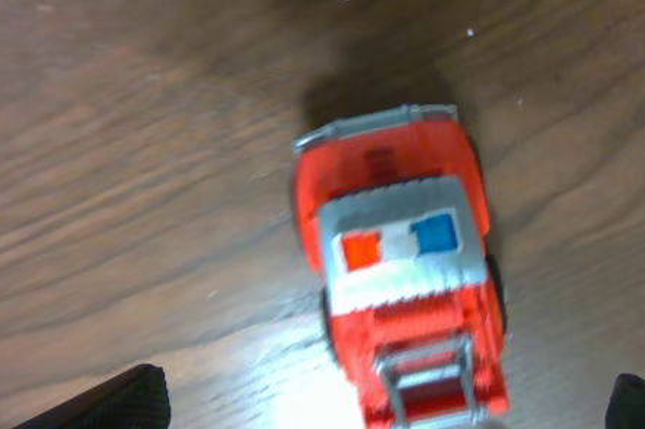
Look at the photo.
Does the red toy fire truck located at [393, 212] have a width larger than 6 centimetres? no
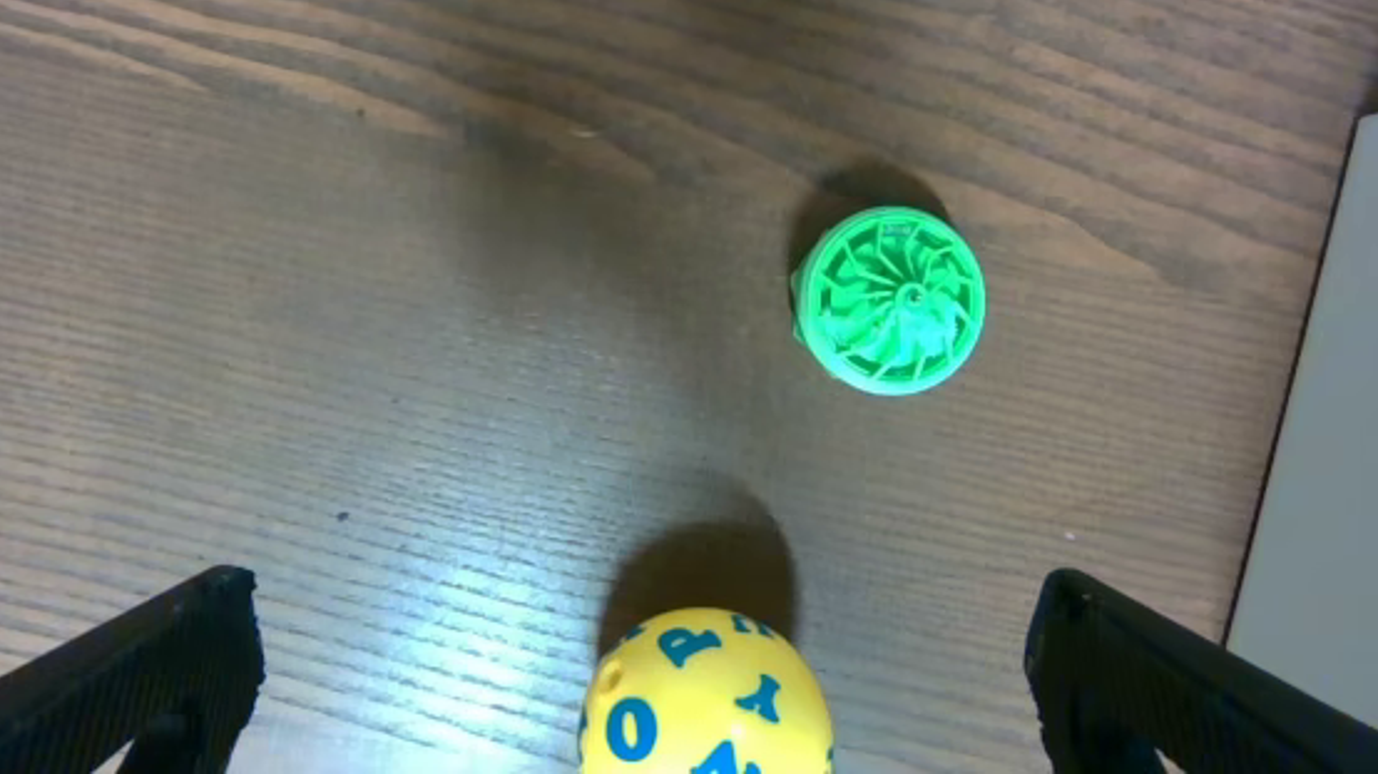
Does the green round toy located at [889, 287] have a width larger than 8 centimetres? no
